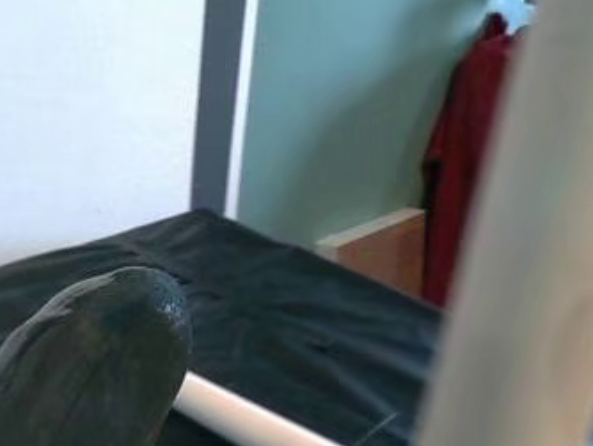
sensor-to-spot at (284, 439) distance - 47.3 centimetres.
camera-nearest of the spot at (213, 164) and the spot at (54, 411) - The spot at (54, 411).
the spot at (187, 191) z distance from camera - 86.7 centimetres.
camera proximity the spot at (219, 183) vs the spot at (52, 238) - The spot at (52, 238).
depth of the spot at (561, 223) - 10.8 centimetres.
